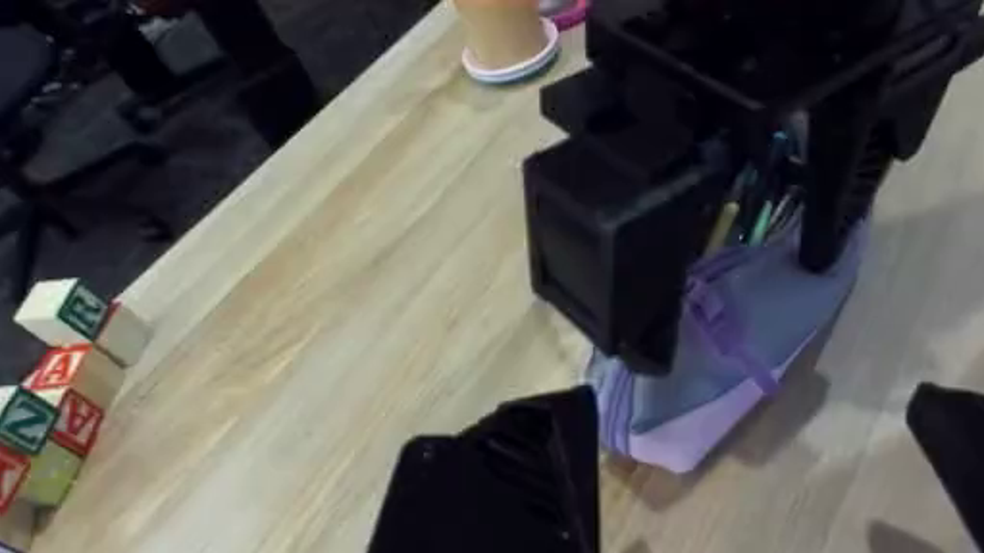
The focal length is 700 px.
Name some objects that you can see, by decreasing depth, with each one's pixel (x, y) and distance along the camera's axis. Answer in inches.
white coaster: [532, 66], 21.2 in
wooden letter block: [124, 336], 17.7 in
wooden letter block: [83, 368], 16.7 in
wooden letter block: [79, 421], 16.4 in
wooden letter block: [62, 313], 16.2 in
wooden letter block: [52, 473], 15.6 in
purple pencil pouch: [748, 313], 11.8 in

